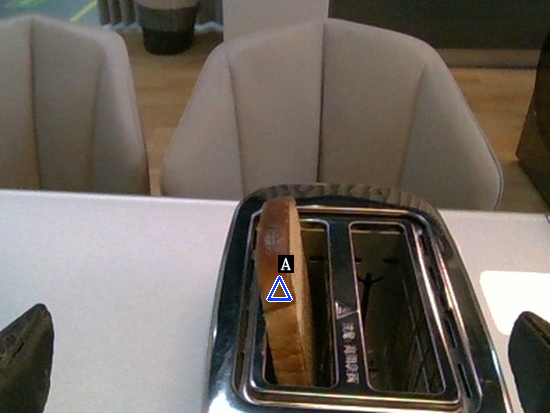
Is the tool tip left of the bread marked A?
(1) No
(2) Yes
(2) Yes
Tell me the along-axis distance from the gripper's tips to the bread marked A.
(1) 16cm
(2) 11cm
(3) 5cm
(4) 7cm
(1) 16cm
